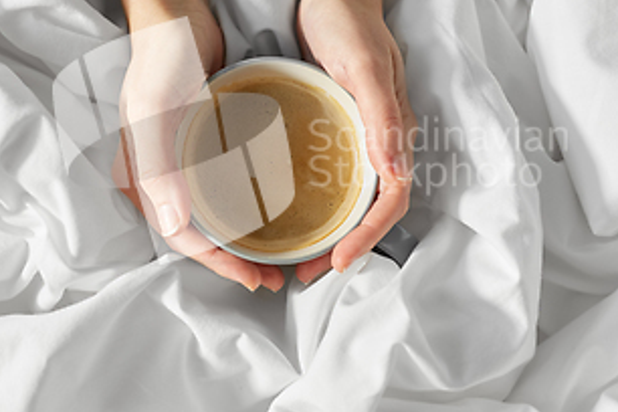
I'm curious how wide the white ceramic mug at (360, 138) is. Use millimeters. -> Roughly 110 mm.
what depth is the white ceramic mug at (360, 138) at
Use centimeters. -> Roughly 49.8 cm.
